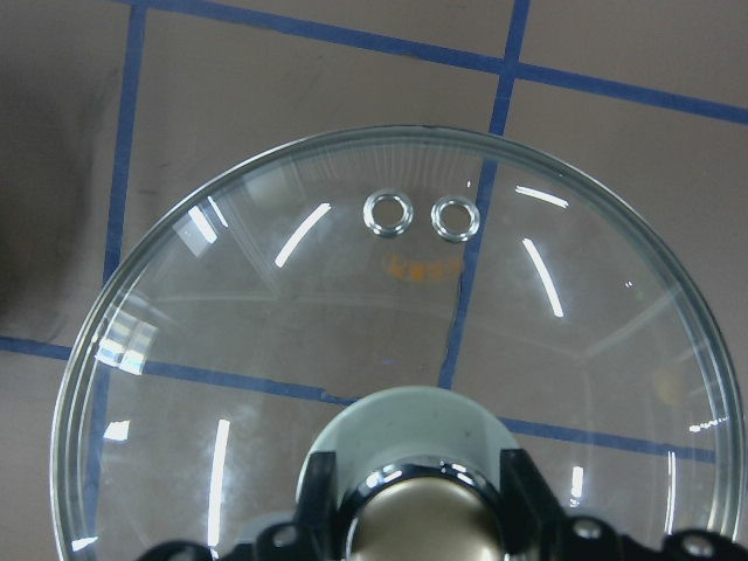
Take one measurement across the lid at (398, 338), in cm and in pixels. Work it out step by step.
Real size ≈ 22.4 cm
Opposite edges: (75, 347), (716, 331)
Apparent size = √((716 − 75)² + (347 − 331)²) = 641 px
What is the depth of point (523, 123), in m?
0.35
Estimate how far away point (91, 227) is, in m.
0.35
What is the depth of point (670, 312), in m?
0.20
